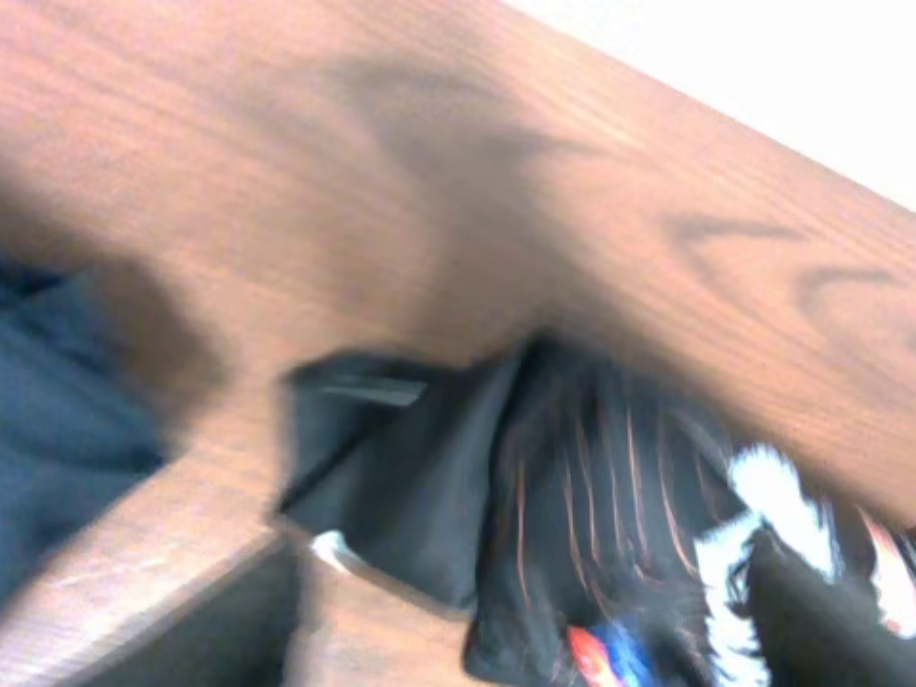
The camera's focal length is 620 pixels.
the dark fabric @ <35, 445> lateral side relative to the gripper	Left.
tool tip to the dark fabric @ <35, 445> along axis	0.071 m.
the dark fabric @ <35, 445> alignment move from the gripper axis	0.137 m left; 0.029 m down.
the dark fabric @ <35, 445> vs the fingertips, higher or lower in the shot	Higher.
